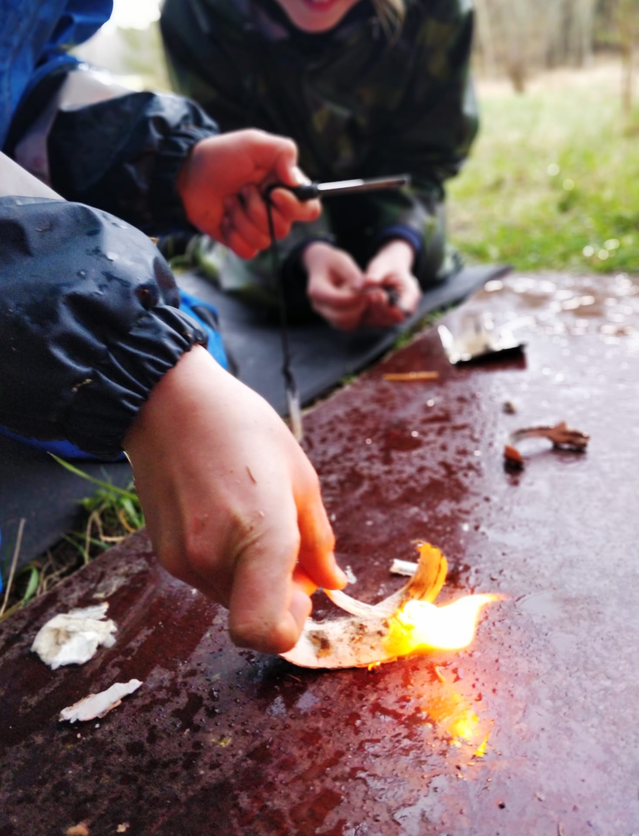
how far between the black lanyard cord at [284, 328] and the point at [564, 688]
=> 415mm
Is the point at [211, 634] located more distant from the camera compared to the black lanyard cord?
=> nope
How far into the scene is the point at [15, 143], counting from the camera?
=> 883mm
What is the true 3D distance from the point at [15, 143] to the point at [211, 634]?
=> 432mm
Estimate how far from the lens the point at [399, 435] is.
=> 930mm
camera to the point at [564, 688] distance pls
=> 662mm
